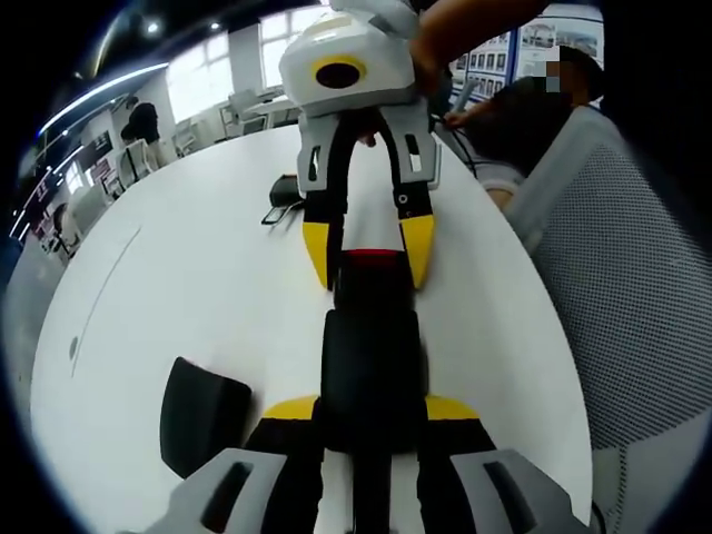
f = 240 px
> depth of point <210, 159> relative to point <211, 442>, how much more
(A) 60.7 centimeters
(B) 33.8 centimeters
(B)
> Identify whichever of point <327, 456> and point <478, 302> lies farther from the camera.
(A) point <327, 456>
(B) point <478, 302>
(B)
> What depth does the camera see point <468, 402> at?
(A) 22.4 centimeters
(B) 11.6 centimeters
(C) 6.1 centimeters
(D) 43.1 centimeters
(B)
> For this image, determine the depth of point <276, 138>.
(A) 43.9 centimeters
(B) 25.7 centimeters
(A)
> Give me the range from the camera to point <393, 462>.
(A) 76.1 centimeters
(B) 19.5 centimeters
(C) 9.9 centimeters
(D) 38.5 centimeters
(C)
